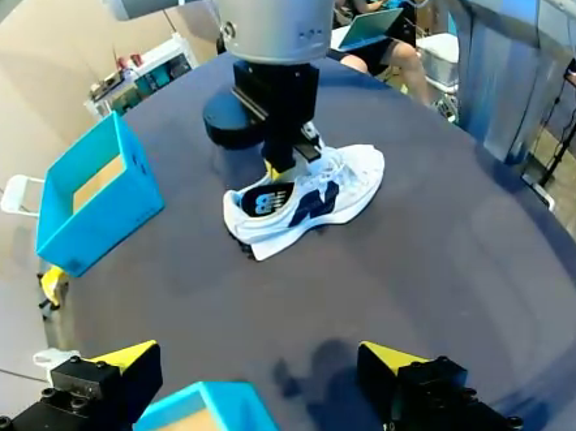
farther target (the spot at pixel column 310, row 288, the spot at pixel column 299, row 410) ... the spot at pixel column 310, row 288
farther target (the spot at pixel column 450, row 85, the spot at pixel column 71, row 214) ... the spot at pixel column 450, row 85
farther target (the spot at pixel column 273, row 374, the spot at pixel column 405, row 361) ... the spot at pixel column 273, row 374
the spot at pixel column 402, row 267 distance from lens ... 15.5 in
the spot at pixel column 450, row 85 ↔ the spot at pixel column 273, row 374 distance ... 73.3 in
